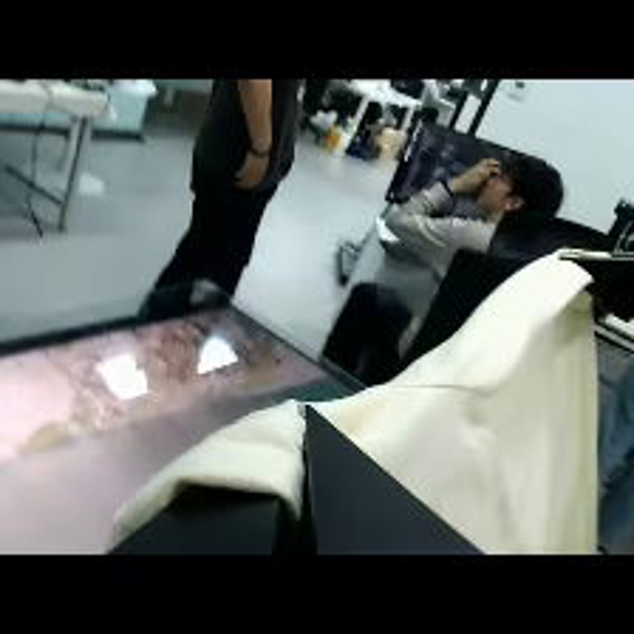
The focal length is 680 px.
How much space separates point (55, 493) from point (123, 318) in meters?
0.489

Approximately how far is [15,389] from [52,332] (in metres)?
0.179

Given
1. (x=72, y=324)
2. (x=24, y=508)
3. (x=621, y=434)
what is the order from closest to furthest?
(x=24, y=508)
(x=72, y=324)
(x=621, y=434)

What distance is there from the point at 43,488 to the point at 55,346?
1.088 ft

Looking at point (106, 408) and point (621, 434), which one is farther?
point (621, 434)

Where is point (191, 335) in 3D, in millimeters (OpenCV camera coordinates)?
(-208, 15, 1353)

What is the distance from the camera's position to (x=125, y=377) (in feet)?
3.806

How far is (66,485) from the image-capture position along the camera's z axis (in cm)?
91.5

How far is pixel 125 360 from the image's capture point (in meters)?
1.202

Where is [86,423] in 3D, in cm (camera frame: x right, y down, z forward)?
(-31.8, 14.5, 103.3)

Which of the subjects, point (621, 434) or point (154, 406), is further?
point (621, 434)

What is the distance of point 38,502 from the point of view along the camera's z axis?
2.861 ft

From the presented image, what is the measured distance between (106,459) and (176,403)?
191 mm

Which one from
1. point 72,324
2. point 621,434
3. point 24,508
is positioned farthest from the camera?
point 621,434

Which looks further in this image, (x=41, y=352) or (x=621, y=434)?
(x=621, y=434)

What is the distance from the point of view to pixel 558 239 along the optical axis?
184.9 centimetres

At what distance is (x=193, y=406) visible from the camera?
3.815ft

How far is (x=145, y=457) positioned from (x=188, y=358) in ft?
0.972

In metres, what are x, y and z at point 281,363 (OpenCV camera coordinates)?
(-0.028, 0.073, 1.385)

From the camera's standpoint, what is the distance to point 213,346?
134.8cm

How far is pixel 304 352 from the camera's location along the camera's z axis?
1.458 meters

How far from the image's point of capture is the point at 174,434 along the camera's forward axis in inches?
42.85

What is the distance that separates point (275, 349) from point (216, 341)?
0.433ft
